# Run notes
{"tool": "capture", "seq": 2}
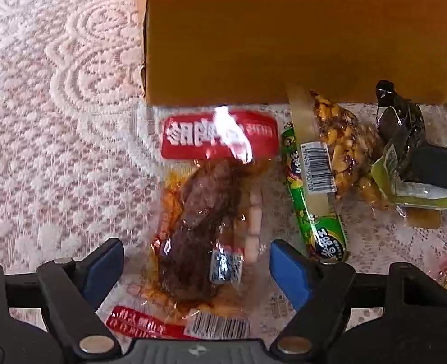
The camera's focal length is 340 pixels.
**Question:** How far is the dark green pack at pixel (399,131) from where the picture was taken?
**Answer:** Maybe 17.3 centimetres.

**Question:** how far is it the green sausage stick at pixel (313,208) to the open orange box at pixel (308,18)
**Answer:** Roughly 10.0 centimetres.

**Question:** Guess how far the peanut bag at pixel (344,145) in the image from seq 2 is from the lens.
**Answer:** 17.7 centimetres from the camera.

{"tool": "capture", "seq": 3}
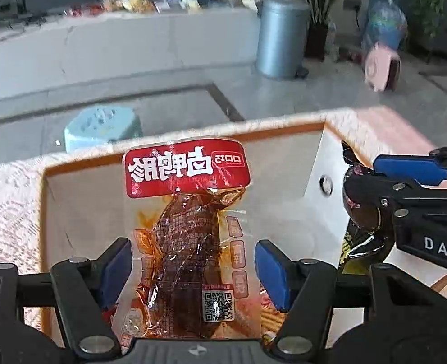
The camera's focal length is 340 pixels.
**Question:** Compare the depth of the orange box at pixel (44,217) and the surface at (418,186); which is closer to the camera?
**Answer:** Looks like the surface at (418,186).

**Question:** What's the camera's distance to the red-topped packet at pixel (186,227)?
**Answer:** Its depth is about 15.0 centimetres.

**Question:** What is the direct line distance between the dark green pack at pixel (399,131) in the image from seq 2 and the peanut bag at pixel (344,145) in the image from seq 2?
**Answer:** Just about 3.5 centimetres.

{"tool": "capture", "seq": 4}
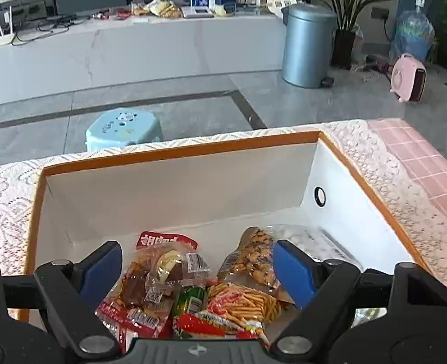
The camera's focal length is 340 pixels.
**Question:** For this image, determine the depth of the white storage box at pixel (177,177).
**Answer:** It's about 33.2 centimetres away.

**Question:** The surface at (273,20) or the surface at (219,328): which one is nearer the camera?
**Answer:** The surface at (219,328) is the nearer one.

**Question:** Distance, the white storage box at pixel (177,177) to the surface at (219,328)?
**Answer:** About 15.4 centimetres.

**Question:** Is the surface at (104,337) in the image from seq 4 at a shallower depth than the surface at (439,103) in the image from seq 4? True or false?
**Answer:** True

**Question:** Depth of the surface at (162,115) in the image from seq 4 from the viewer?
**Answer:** Looks like 135.2 centimetres.

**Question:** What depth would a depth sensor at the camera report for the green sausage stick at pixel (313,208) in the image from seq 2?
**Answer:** Around 16.3 centimetres.

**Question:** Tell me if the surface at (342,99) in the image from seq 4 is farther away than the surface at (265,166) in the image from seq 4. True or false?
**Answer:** True

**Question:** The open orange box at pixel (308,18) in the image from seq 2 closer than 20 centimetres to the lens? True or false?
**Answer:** True

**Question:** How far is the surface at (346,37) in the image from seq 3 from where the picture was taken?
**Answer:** Around 216.0 centimetres.

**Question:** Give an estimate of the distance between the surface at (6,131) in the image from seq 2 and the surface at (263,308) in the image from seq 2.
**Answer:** It comes to 18.1 centimetres.

